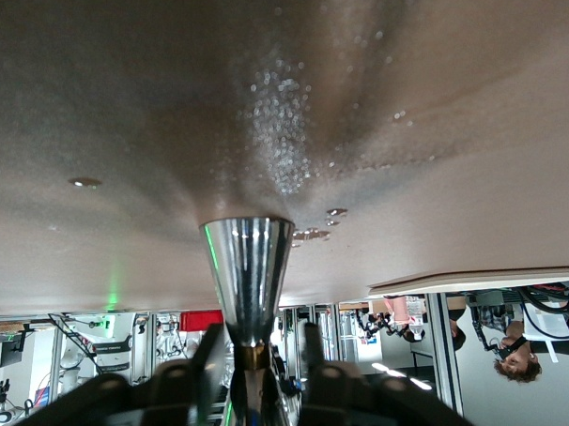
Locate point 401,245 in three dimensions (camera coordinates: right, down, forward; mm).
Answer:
(74, 20, 228)

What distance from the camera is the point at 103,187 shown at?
10.2 cm

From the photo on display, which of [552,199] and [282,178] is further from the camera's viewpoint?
[552,199]

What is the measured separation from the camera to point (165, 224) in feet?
0.485

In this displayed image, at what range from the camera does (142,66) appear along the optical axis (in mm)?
54

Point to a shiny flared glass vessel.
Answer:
(248, 273)

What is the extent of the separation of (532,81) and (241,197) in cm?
8.0

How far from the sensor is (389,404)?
0.102m

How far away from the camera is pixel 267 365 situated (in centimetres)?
14.1

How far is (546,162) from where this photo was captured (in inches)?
3.90

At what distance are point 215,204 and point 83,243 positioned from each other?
0.095 meters

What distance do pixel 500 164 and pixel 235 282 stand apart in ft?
0.322

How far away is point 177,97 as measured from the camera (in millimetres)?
62

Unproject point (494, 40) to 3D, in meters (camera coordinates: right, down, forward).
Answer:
(0.030, -0.025, 0.052)

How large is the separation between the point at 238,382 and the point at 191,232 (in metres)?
0.067

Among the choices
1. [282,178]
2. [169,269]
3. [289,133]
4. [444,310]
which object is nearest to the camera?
[289,133]

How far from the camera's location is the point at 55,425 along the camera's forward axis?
0.091 meters

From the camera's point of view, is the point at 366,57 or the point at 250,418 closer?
the point at 366,57
